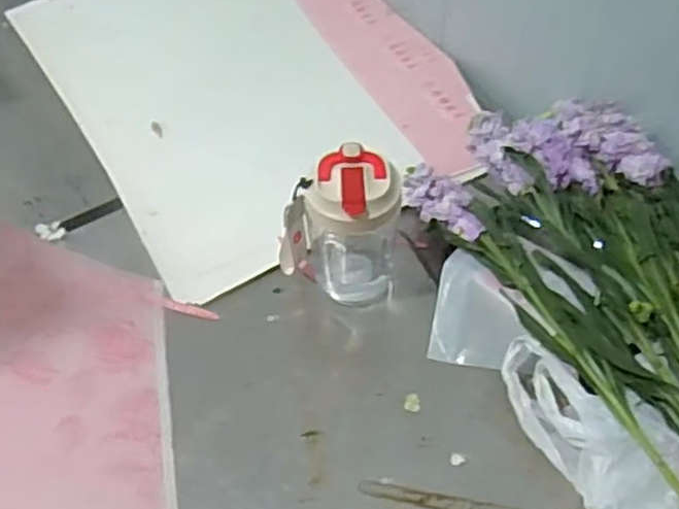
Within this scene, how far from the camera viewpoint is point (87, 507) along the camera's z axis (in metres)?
0.573

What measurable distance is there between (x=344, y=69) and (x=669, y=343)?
53.3 centimetres

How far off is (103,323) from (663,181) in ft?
1.756

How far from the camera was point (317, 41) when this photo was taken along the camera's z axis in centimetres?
102.7

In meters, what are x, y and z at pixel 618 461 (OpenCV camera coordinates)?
(0.223, 0.166, 0.609)

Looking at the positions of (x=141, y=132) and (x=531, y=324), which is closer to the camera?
(x=531, y=324)

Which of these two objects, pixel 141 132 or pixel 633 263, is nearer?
pixel 633 263

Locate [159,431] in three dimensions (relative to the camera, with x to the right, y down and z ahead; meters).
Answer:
(-0.161, 0.157, 0.658)

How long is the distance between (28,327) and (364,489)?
1.059 feet

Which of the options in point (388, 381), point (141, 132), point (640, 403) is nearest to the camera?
point (640, 403)

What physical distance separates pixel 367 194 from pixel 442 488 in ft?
0.844

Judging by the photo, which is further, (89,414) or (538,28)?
(538,28)

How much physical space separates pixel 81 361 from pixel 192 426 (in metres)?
0.115

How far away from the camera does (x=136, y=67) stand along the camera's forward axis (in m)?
1.008

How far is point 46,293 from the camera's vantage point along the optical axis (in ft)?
2.211

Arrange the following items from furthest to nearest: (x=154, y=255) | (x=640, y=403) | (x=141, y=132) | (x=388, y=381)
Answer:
(x=141, y=132) → (x=154, y=255) → (x=388, y=381) → (x=640, y=403)

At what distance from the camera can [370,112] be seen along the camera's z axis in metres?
0.923

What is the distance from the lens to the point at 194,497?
62.8 centimetres

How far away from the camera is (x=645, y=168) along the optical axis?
717 mm

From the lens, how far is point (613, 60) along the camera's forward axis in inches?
29.97

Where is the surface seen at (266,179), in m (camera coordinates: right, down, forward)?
(-0.086, -0.086, 0.874)

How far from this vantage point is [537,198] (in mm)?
723

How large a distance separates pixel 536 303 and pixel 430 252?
0.150 m
